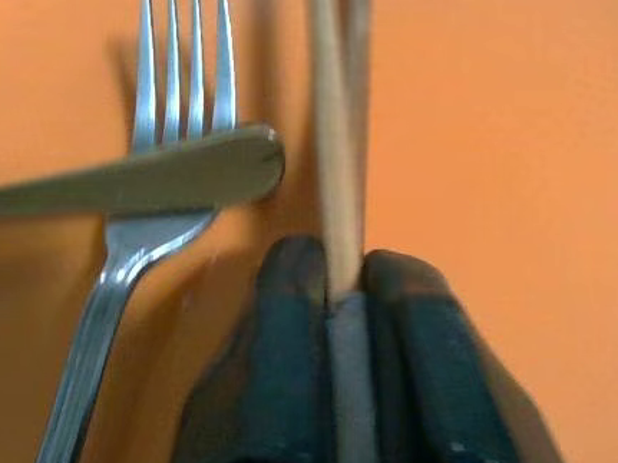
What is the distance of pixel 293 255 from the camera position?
0.282 ft

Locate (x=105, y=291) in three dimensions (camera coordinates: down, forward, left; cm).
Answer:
(1.2, 11.3, 4.0)

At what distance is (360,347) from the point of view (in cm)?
7.9

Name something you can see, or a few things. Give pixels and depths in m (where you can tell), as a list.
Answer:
- wooden chopstick (326, 92)
- metal handle (85, 184): 0.128 m
- fork (172, 92): 0.134 m

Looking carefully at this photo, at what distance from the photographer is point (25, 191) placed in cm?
12.4

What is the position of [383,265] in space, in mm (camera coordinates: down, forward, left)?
(5, 86, -11)

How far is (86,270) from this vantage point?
11.8cm

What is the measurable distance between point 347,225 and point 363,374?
3.0 cm

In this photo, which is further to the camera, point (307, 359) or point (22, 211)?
point (22, 211)

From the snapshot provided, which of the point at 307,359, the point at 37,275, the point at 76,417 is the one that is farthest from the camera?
the point at 37,275

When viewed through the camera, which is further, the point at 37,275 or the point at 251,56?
the point at 251,56

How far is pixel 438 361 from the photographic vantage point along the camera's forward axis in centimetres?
6.5

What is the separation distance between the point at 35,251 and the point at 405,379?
0.287 feet

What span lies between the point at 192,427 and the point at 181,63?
10.0 cm

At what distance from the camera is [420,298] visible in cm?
7.4

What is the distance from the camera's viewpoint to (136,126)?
131 mm

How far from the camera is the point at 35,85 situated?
145 millimetres
